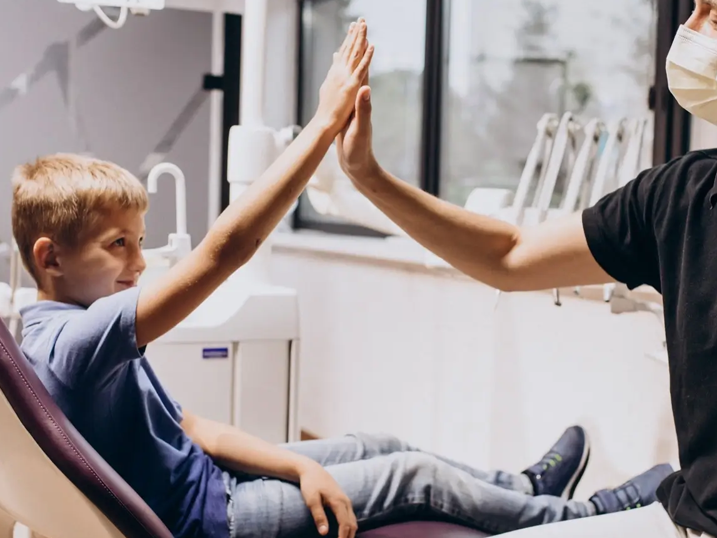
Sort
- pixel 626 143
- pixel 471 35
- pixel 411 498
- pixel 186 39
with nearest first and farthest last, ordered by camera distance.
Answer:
pixel 411 498, pixel 626 143, pixel 186 39, pixel 471 35

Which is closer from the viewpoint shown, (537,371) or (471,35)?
(537,371)

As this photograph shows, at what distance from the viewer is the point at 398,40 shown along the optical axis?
3.57m

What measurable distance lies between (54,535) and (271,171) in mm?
530

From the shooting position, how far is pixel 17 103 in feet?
7.55

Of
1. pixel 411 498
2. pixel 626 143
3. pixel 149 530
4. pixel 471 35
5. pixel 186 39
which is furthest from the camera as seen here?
pixel 471 35

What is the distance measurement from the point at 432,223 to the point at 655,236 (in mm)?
347

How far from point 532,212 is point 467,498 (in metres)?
0.80

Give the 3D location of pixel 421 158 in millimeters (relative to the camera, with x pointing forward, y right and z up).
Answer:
(3323, 224, 391)

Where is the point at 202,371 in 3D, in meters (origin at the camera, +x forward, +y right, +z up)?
(2.08, -0.34, -0.22)

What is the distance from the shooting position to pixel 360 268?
3.37 meters

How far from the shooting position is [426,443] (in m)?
3.02

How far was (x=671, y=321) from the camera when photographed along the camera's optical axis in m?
1.24

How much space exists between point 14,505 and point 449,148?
2333 mm

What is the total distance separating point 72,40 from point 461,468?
143 cm

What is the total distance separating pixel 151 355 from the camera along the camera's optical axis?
6.66 feet

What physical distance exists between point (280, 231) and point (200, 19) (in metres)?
1.76

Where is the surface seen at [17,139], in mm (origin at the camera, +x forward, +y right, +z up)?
(2317, -825, 315)

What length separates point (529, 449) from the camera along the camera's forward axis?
2.48 meters

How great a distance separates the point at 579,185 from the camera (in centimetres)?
192

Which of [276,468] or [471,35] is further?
[471,35]

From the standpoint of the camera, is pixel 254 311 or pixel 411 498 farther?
pixel 254 311

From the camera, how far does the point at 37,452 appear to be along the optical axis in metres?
1.12
